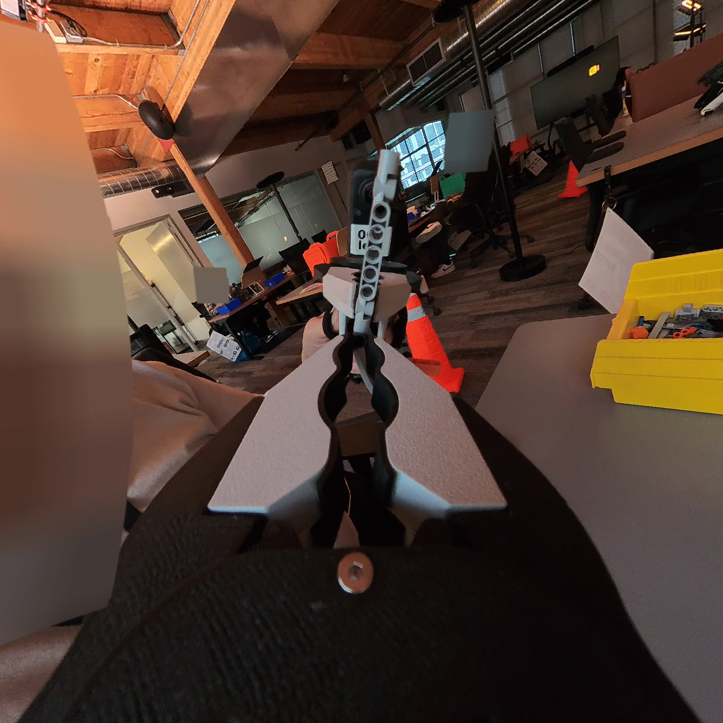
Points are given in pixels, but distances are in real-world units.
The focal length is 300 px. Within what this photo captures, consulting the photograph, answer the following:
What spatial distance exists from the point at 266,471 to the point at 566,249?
3.490m

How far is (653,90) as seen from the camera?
1.827 metres

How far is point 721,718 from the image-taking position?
0.577 ft

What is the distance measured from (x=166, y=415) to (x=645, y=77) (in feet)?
9.897

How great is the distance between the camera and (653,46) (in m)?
4.594

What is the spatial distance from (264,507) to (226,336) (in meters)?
4.444

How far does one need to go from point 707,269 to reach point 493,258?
341.6 cm

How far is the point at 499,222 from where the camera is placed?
10.470ft

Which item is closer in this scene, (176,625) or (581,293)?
(176,625)

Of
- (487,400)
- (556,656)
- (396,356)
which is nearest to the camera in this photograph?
(556,656)

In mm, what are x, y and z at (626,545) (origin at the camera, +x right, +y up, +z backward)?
(227, -158, -260)

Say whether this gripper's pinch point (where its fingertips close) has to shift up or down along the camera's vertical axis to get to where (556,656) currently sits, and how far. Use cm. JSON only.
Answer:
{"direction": "down", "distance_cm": 5.4}

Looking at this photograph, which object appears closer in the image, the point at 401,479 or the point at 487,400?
the point at 401,479

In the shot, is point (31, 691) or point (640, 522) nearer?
point (31, 691)

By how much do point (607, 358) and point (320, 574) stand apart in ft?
1.367

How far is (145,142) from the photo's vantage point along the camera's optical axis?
4413 millimetres

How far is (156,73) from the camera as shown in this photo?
358.1 cm

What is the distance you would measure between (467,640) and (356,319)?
11.8 cm

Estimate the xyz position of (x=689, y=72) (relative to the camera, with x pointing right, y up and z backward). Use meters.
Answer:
(1.850, 1.633, -1.712)

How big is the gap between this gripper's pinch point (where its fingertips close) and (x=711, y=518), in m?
0.340

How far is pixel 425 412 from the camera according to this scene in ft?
0.290

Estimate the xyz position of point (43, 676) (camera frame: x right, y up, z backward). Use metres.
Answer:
(-0.216, -0.214, -0.206)

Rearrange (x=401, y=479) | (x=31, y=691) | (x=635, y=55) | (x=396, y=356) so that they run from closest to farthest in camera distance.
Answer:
1. (x=401, y=479)
2. (x=396, y=356)
3. (x=31, y=691)
4. (x=635, y=55)

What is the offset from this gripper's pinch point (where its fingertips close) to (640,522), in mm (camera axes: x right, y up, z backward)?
(250, -157, -117)

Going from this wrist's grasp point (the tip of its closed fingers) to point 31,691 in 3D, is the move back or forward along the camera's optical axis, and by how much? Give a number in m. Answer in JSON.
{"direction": "forward", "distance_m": 0.047}

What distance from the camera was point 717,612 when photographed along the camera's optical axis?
20.9 centimetres

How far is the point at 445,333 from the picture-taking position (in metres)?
2.419
